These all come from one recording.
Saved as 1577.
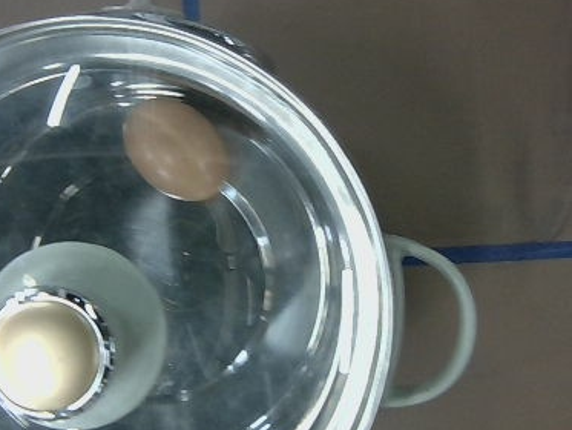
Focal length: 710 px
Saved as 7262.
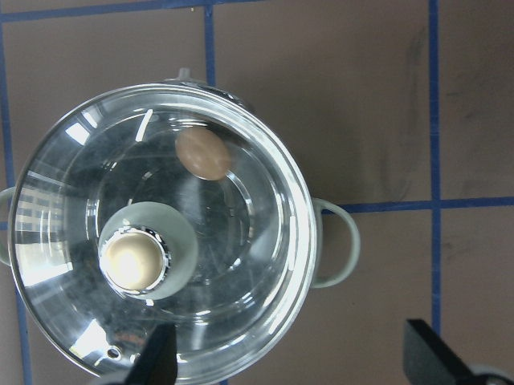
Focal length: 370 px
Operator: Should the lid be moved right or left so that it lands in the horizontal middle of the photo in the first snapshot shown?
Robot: right
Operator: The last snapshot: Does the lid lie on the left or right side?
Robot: left
